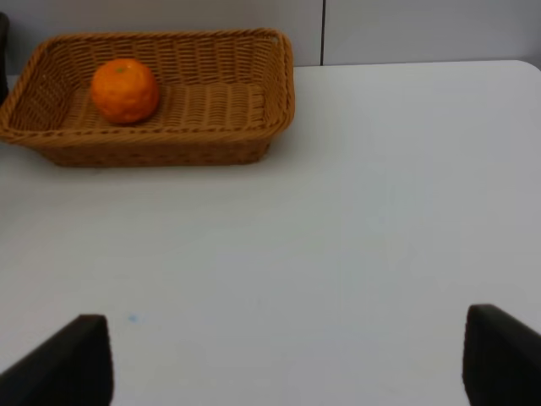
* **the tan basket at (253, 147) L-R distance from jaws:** Left by 19 mm.
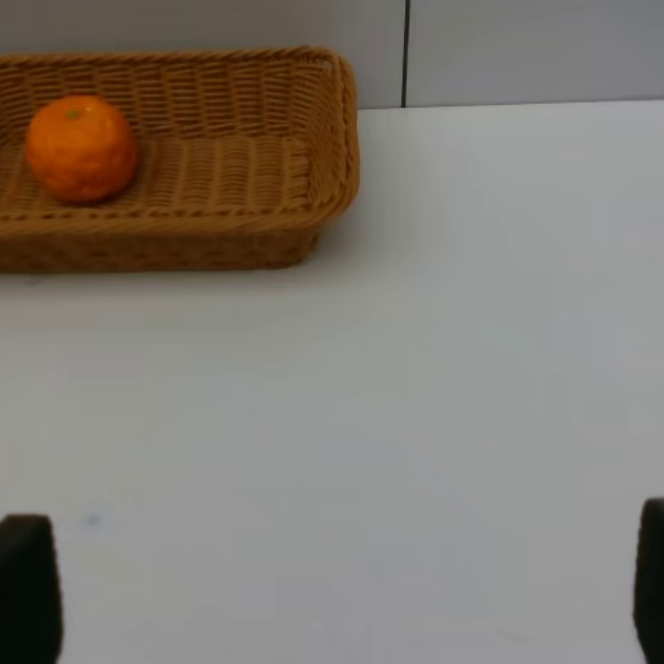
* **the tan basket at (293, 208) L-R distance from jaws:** Left by 17 mm.
